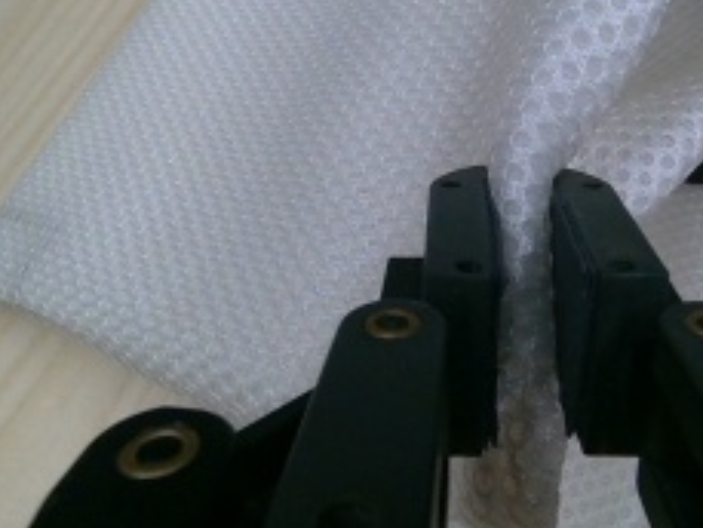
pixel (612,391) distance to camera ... 78 mm
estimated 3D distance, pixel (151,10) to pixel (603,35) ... 174 mm
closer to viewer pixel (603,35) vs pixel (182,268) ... pixel (603,35)
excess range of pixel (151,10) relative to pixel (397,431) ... 170 mm
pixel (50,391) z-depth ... 201 mm
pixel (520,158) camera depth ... 101 mm
